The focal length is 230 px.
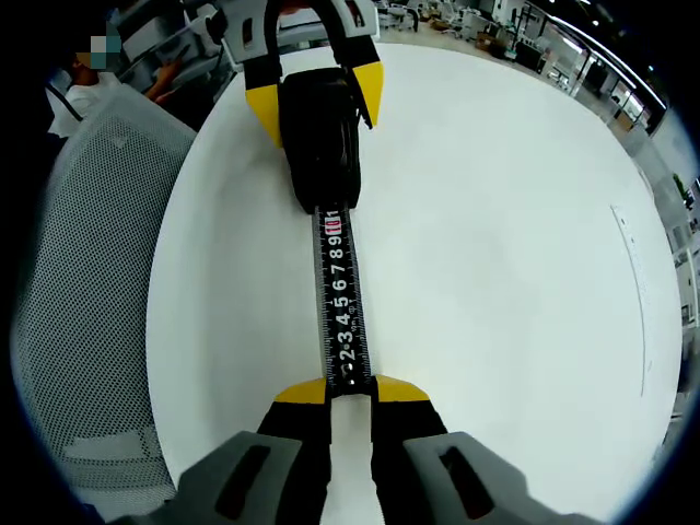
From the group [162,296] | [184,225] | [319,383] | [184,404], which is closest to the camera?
[319,383]

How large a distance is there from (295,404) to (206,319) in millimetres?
105

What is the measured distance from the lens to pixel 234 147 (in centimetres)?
19.5

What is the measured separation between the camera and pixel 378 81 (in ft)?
0.360

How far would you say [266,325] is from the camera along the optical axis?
137mm

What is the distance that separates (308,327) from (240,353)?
2.01 inches

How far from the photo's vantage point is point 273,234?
0.157m

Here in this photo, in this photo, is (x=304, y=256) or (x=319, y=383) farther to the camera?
(x=304, y=256)

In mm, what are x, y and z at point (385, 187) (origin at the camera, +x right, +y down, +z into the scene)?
(25, -63, 166)

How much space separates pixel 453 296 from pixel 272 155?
0.623 feet

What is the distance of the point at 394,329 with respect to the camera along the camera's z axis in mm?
133

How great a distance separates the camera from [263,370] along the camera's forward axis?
128mm

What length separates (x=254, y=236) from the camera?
15.8cm

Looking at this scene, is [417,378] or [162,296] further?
[162,296]

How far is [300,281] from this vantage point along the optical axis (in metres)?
0.145

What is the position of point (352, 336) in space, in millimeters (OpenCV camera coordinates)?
(0, 36, 124)

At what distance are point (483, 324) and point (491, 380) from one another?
0.039 metres
